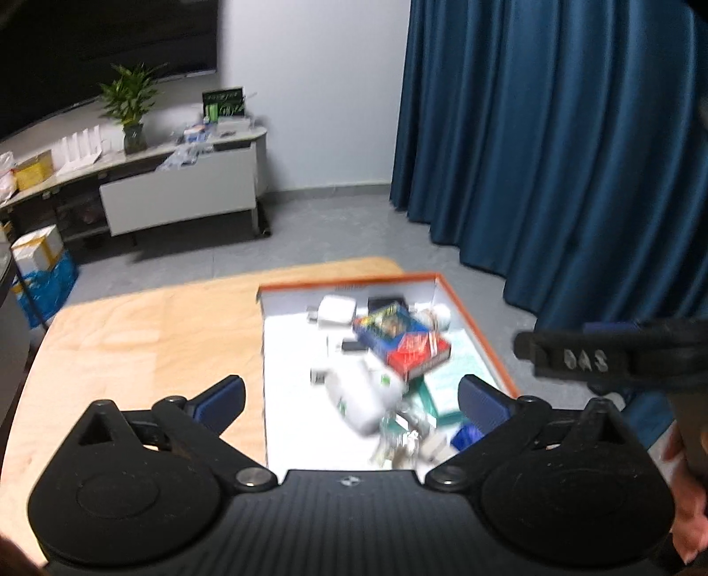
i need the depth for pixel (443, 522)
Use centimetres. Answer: Approx. 4.7 centimetres.
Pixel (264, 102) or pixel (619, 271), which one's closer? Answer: Pixel (619, 271).
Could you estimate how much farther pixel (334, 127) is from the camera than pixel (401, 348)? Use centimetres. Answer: Approx. 115.1 centimetres.
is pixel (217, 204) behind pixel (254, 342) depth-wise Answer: Yes.
